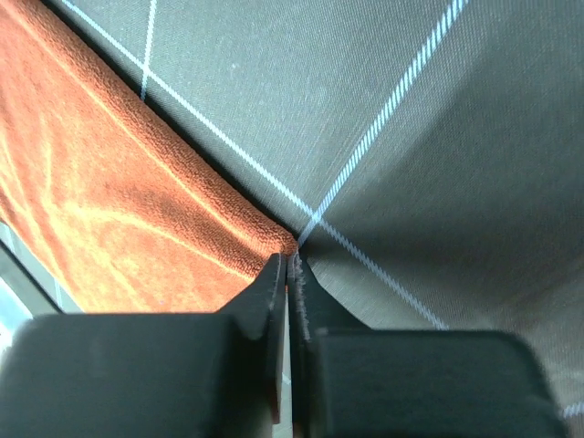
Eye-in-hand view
What distance is pixel (33,226) from the camera at? Measure in centimetres. A rough figure will do.
=> 34
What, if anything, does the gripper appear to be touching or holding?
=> Its tips appear to be at the corner of the orange cloth, touching or pinching it.
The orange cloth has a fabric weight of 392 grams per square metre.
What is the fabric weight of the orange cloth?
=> The orange cloth has a fabric weight of 392 grams per square metre.
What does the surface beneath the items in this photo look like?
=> It is a dark grey fabric crossed by pale blue lines.
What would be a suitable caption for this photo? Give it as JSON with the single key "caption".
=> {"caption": "A dark gripper at the edge of an orange cloth on grey fabric with pale blue lines"}
From this vantage point, how far off is pixel (67,256)? Measure in centimetres. A rough figure will do.
=> 33
